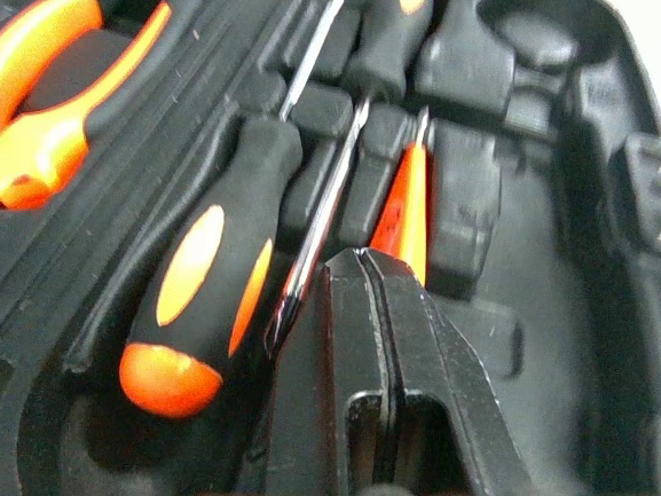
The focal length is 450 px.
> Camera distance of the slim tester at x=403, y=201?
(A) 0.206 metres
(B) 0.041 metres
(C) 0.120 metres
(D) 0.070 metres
(C) 0.120 metres
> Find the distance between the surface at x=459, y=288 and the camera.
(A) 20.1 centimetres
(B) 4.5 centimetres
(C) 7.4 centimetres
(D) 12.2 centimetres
(D) 12.2 centimetres
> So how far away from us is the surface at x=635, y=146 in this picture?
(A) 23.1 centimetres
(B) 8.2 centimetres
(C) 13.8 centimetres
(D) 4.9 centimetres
(C) 13.8 centimetres
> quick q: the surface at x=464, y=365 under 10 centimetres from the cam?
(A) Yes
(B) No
(A) Yes
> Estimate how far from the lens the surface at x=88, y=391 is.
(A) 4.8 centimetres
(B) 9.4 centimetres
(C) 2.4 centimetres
(B) 9.4 centimetres
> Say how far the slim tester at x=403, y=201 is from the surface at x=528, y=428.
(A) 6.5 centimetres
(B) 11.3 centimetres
(A) 6.5 centimetres
